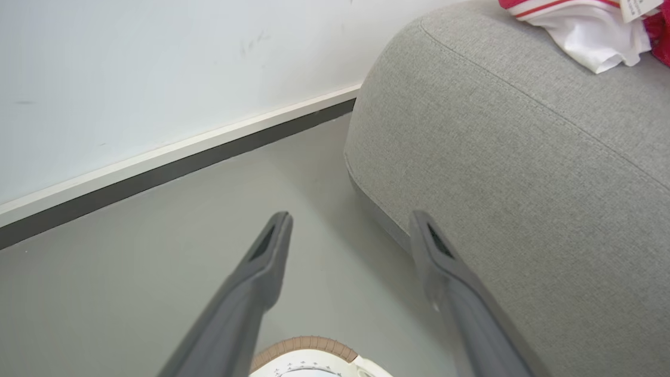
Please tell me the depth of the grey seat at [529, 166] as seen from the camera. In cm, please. approx. 25.4 cm
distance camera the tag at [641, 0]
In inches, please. approx. 9.0 in
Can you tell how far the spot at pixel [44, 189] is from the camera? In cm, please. approx. 39.5 cm
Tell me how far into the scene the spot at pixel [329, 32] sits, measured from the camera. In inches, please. approx. 21.3 in
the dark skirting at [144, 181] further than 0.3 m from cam yes
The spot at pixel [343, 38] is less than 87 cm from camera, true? yes
